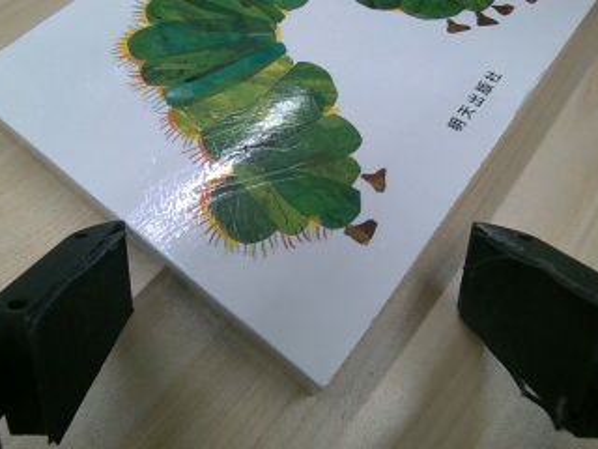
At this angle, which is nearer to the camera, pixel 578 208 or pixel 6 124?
pixel 6 124

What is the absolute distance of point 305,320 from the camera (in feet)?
0.261

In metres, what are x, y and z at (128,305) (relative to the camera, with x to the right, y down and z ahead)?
(-0.036, 0.017, 0.081)

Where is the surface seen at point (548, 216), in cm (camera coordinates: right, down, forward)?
(7.1, -0.2, 12.2)

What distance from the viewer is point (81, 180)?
0.089 metres

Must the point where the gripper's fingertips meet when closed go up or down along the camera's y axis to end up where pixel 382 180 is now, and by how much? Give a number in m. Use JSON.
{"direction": "up", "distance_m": 0.018}

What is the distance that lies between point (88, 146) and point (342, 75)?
6.6 centimetres

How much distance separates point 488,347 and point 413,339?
0.052ft

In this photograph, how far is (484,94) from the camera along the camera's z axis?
0.108 meters

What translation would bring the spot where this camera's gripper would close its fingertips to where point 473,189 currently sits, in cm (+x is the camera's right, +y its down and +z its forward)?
(5.2, -1.8, 1.0)

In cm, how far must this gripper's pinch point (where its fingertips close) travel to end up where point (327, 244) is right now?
2.8

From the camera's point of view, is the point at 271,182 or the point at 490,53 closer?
the point at 271,182

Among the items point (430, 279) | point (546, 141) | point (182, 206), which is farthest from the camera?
point (546, 141)

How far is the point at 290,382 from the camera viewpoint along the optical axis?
0.093 meters

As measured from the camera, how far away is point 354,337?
0.079 metres

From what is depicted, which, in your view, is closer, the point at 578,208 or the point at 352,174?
the point at 352,174

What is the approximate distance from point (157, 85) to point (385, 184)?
62mm

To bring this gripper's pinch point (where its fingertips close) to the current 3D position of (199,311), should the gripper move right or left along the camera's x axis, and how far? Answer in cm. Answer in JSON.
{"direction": "left", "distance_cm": 2.4}

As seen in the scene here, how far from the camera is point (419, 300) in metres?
0.105

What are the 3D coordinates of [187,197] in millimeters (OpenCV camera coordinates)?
(-25, -6, 88)

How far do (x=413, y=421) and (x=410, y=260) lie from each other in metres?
0.037

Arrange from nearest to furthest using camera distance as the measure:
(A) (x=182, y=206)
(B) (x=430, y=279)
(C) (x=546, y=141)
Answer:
(A) (x=182, y=206) → (B) (x=430, y=279) → (C) (x=546, y=141)

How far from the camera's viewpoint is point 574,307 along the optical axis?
0.221 ft

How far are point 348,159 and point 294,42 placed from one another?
4.0 centimetres

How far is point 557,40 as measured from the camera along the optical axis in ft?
0.392

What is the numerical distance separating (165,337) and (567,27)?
0.140m

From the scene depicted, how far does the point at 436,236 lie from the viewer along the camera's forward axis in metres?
0.114
